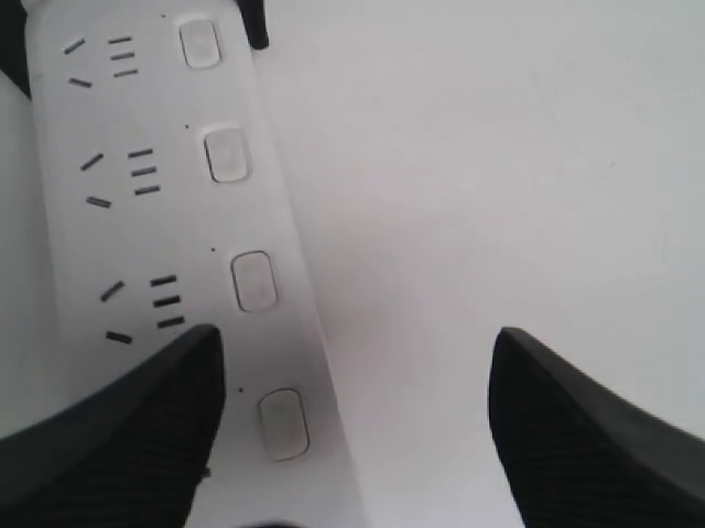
how wide would u say the switch is

0.012 m

How long is the switch, measured along its longest visible side?

0.018 m

Kindly provide the distance between the switch at (281, 424) and the sockets at (137, 308).
a. 0.024 m b. 0.114 m c. 0.052 m

c. 0.052 m

